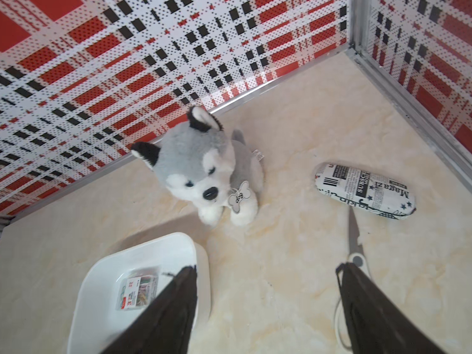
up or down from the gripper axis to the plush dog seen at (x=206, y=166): down
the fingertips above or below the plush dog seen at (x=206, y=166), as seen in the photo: below
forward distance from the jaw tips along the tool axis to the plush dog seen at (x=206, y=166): 19 centimeters
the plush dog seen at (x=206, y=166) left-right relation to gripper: left
